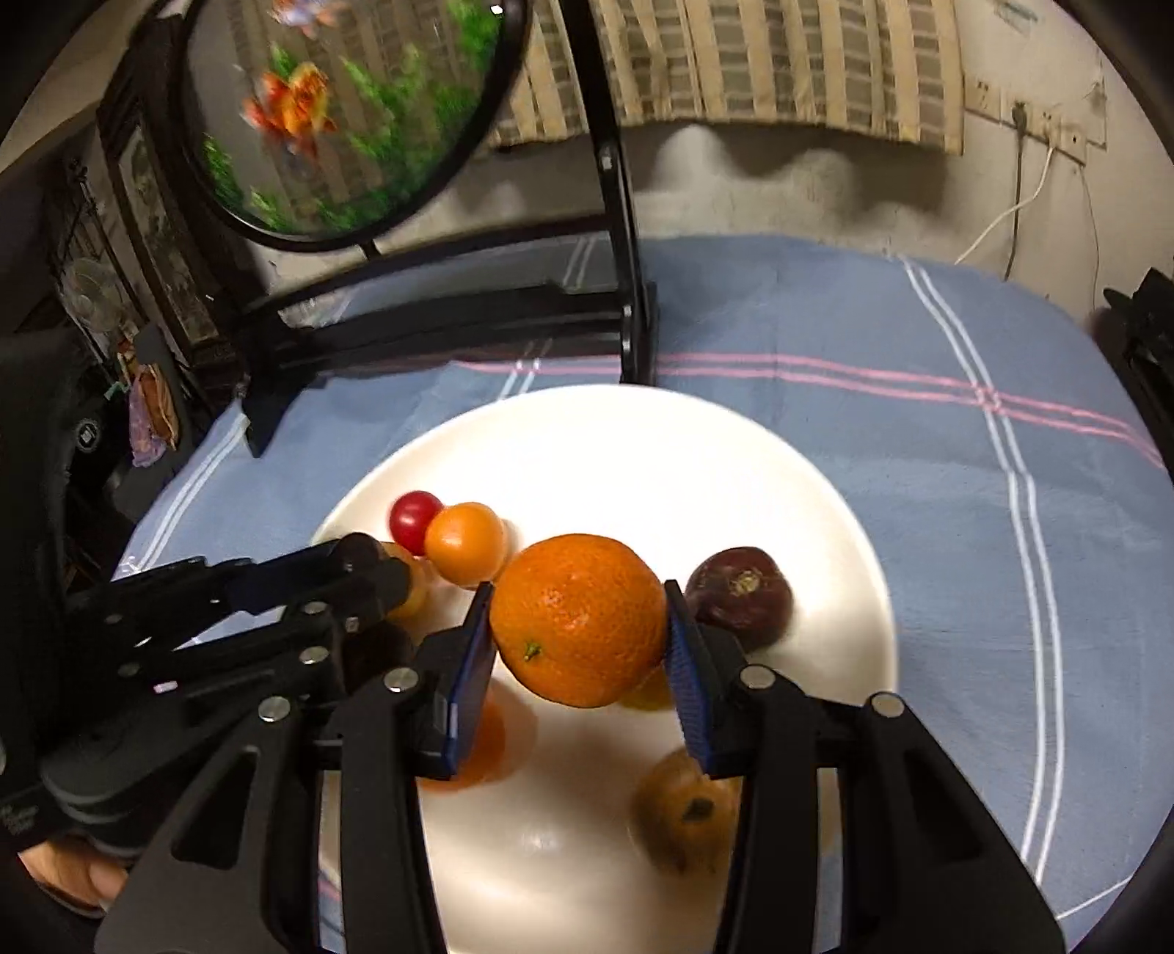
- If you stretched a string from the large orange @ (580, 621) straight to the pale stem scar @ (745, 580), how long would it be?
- about 8.4cm
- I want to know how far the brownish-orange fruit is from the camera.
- about 9.8cm
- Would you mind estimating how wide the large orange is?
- about 4.0cm
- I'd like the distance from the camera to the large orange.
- about 9.1cm
